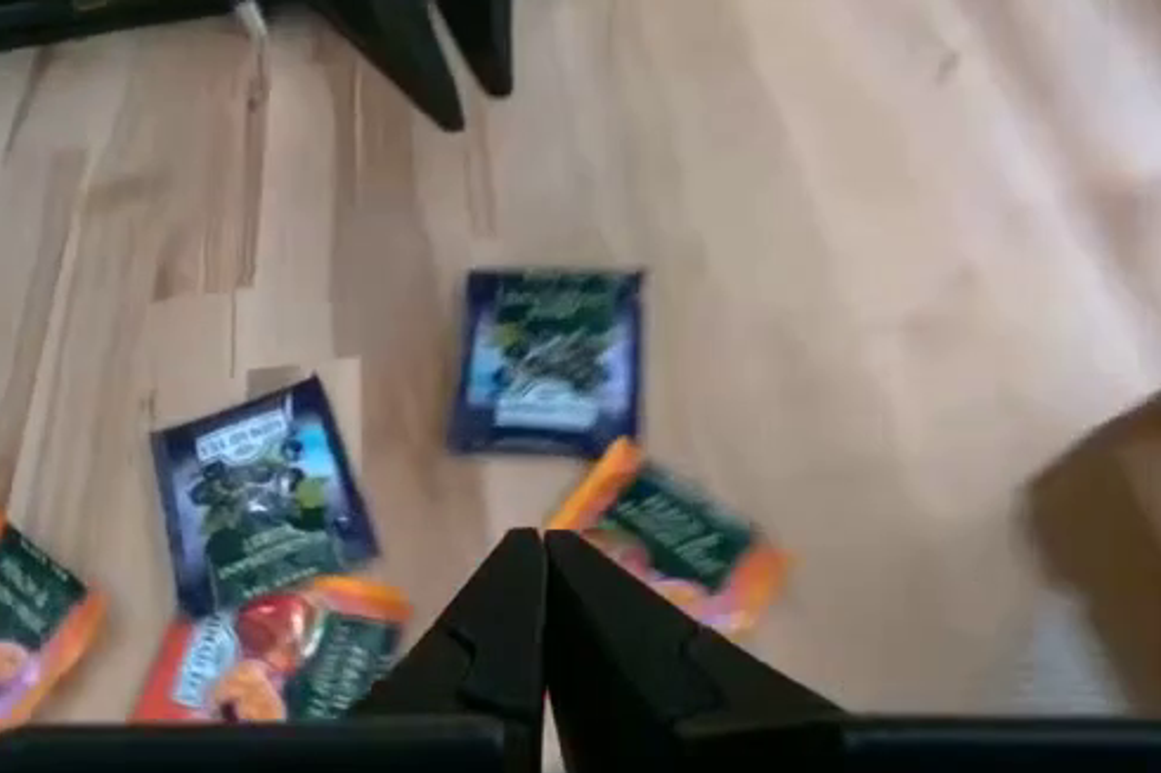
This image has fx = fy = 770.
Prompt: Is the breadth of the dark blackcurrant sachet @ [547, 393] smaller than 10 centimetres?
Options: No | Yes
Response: Yes

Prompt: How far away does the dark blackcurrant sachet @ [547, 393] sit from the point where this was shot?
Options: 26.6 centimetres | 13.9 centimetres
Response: 26.6 centimetres

